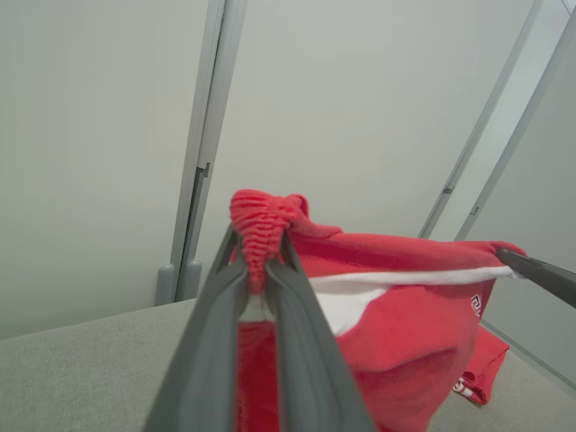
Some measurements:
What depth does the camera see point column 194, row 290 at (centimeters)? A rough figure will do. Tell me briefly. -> Relative to the camera, point column 194, row 290 sits at a depth of 76 cm.
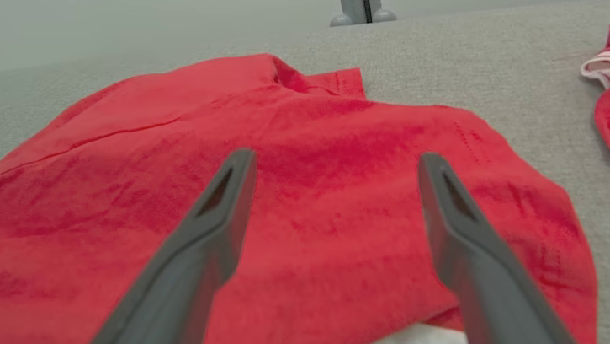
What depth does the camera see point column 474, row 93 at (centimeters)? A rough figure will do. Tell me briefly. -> Relative to the camera, point column 474, row 93 sits at a depth of 25 cm.
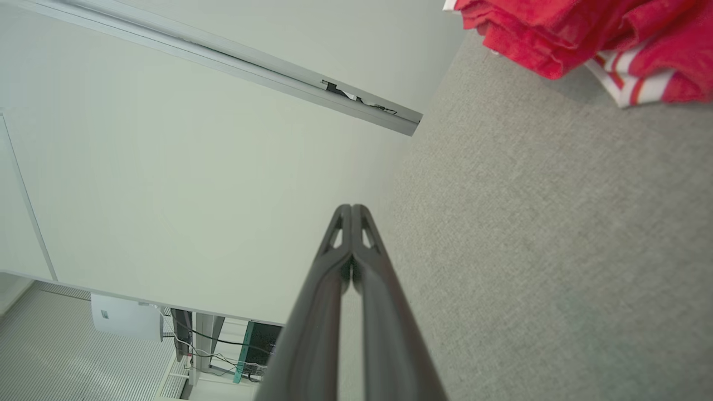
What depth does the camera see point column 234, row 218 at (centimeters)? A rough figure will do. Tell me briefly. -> Relative to the camera, point column 234, row 218 sits at a depth of 86 cm.
